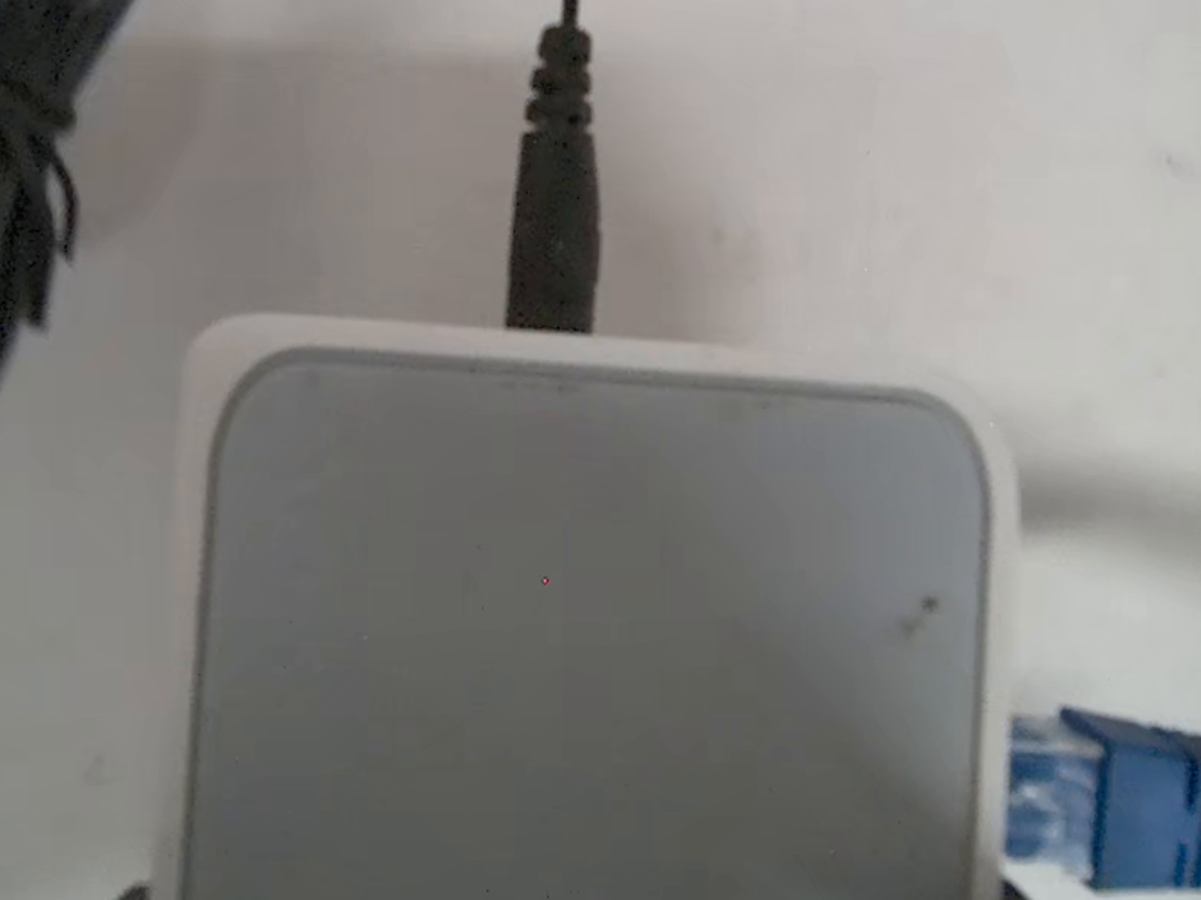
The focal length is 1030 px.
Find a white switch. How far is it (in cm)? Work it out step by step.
Location: (587, 652)
Edges: (176, 793), (998, 837)
Size in pixels = √((998 - 176)² + (837 - 793)²) = 823 px
Real size ≈ 6.3 cm
Distance from the camera = focal length × real size / size in pixels = 1030 × 6.3 / 823 = 7.9 cm
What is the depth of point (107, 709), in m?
0.123
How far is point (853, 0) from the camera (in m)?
0.142
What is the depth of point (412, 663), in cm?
7.9
